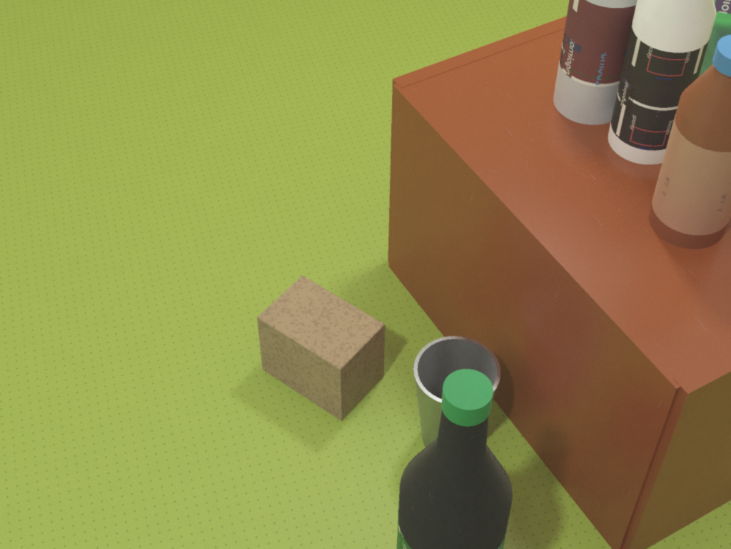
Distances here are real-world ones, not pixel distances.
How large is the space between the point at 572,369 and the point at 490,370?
94mm

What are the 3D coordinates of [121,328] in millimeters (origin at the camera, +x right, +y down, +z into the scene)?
(-238, 52, 1078)

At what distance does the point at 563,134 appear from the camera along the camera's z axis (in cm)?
91.7

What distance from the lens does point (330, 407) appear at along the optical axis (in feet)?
3.286

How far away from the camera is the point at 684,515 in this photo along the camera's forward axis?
0.914 meters

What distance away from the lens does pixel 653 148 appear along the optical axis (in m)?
0.879

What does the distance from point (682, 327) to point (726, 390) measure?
53 mm

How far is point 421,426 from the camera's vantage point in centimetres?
96.8

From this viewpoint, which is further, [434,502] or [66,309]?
[66,309]

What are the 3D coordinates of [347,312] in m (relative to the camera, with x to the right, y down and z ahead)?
(-0.016, 0.034, 0.989)

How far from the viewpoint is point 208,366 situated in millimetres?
1048

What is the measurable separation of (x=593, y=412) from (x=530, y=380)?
8.9 centimetres

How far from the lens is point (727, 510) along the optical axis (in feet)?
3.105

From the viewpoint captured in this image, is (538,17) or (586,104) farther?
(538,17)

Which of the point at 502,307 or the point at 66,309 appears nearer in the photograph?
the point at 502,307

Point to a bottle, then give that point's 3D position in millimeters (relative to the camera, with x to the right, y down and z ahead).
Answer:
(456, 477), at (57, 128, 700)

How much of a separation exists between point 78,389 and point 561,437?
0.443 meters

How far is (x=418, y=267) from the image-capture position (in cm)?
106.4
